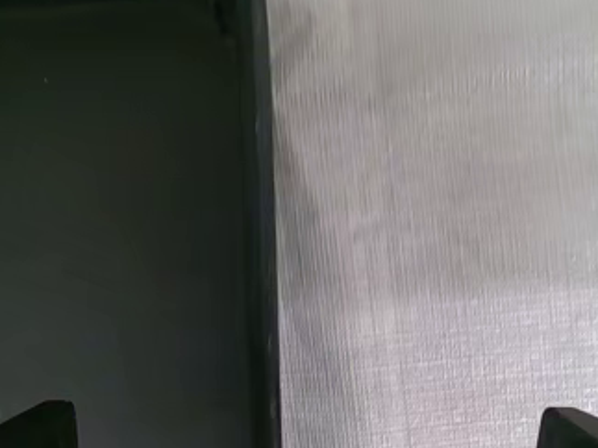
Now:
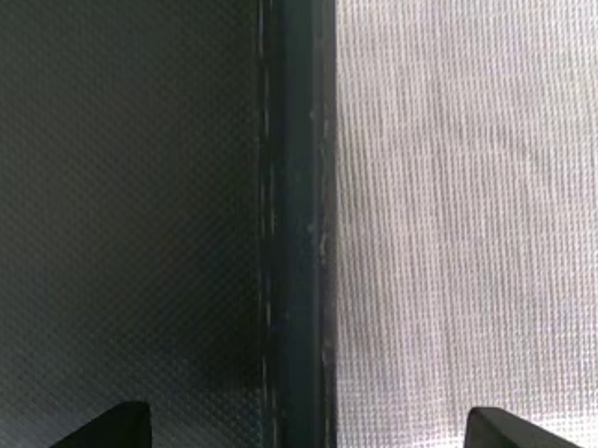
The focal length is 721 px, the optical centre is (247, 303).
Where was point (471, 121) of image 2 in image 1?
[417, 215]
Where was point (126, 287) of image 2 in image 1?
[159, 344]
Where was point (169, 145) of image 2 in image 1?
[189, 238]
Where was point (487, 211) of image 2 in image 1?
[431, 284]
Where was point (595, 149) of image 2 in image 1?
[513, 235]
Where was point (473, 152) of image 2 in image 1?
[419, 239]
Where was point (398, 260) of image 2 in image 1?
[363, 321]
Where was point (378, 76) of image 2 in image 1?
[345, 183]
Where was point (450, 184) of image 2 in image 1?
[402, 263]
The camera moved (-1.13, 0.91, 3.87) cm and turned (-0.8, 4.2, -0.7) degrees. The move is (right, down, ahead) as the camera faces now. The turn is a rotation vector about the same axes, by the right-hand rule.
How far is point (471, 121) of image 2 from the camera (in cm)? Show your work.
Same point in image 1: (417, 215)
Lens distortion: small
With the camera's turn undone = (417, 215) rotated by (0.8, -4.2, 0.7) degrees = (363, 208)
Shift in x = 363 - 471 = -108 px
Pixels from centre = 363 - 247 = 116 px
Depth = (focal length · move right - pixels from centre · move ahead) / shift = (721 · (-1.13) - 116 · 3.87) / (-108) = (-814.73 - 448.92) / (-108) = -1263.65 / (-108) = 11.7 cm
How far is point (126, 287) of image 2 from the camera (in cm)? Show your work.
Same point in image 1: (159, 344)
Lens distortion: small
With the camera's turn undone = (159, 344) rotated by (0.8, -4.2, 0.7) degrees = (104, 333)
Shift in y = 333 - 287 = 46 px
Pixels from centre = 333 - 303 = 30 px
Depth = (focal length · move down - pixels from centre · move ahead) / shift = (721 · 0.91 - 30 · 3.87) / 46 = (656.11 - 116.1) / 46 = 540.01 / 46 = 11.7 cm
